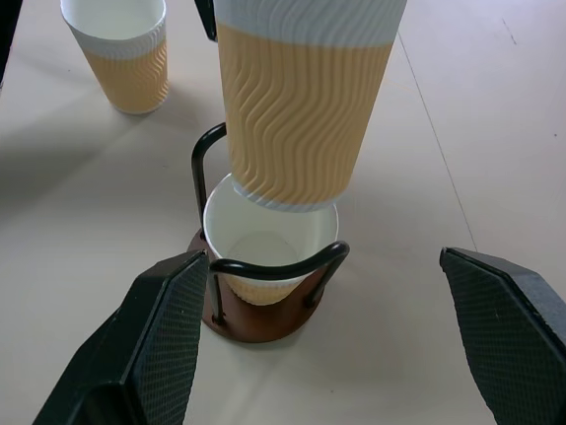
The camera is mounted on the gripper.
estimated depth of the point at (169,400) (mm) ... 70
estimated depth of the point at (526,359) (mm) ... 68
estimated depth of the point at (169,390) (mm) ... 70
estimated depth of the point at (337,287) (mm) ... 300
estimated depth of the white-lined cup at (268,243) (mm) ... 281
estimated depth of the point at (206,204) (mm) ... 202
